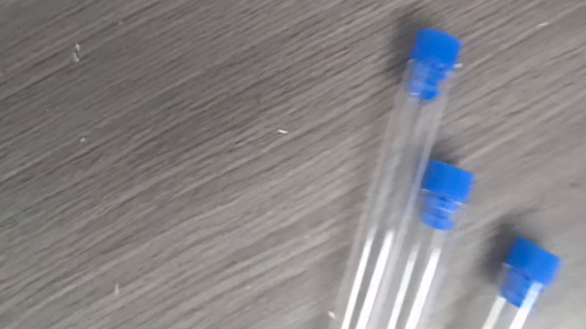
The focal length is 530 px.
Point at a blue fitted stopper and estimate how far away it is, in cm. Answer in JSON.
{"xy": [448, 181], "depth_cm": 18.1}
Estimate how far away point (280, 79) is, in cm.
19.0
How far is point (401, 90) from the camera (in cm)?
19.1
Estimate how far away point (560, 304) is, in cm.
19.1
